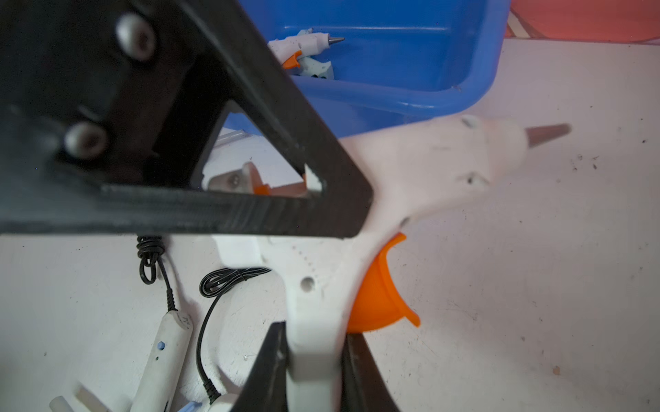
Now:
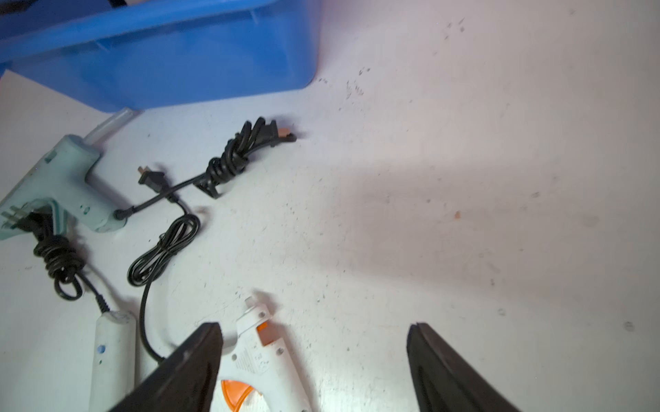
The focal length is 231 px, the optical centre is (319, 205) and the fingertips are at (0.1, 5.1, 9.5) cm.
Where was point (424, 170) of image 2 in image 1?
[524, 302]
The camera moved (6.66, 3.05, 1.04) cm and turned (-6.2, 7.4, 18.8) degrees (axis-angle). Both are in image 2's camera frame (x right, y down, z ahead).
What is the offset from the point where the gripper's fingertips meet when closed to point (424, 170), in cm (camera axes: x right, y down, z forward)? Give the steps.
In image 1: (524, 302)
Lens distortion: small
With the camera's turn undone = (524, 302) rotated by (6.2, -7.4, -18.8) degrees = (486, 209)
Shift in x = 486 - 424 = 62 px
Pixels from centre = 486 - 319 = 167 px
Depth = (focal length × move right - pixels from centre × move ahead) / shift = (231 × 6.66 - 167 × 1.04) / 62 = (1538.46 - 173.68) / 62 = 1364.78 / 62 = 22.0 cm
Right of the camera ≈ 10.1 cm
Down from the camera ≈ -3.1 cm
Offset = (right, down, depth) - fingertips = (10.1, -3.1, 22.0) - (0.1, 5.1, 9.5) = (10.0, -8.2, 12.5) cm
Between the fingers? no
